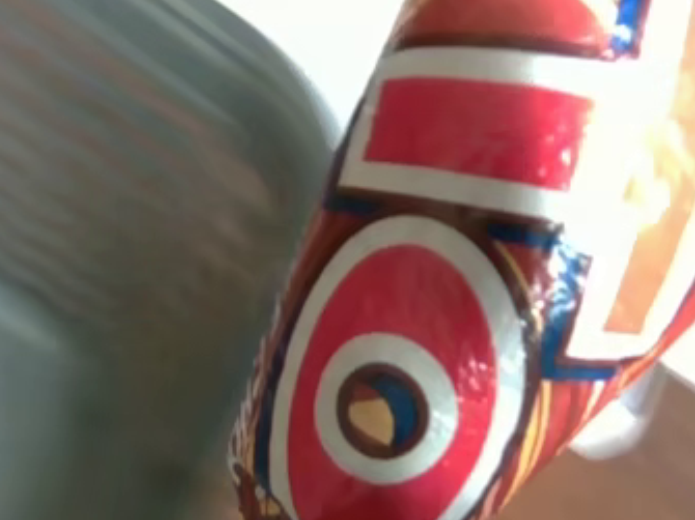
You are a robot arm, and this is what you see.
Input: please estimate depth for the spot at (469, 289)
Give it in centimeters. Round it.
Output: approx. 6 cm
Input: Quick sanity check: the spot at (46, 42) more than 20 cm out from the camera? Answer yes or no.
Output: yes
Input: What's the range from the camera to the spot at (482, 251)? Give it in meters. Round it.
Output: approx. 0.06 m
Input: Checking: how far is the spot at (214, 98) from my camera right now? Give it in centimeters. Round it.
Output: approx. 26 cm
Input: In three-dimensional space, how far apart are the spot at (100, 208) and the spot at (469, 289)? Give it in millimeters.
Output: approx. 294 mm
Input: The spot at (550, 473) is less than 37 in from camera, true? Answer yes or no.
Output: yes
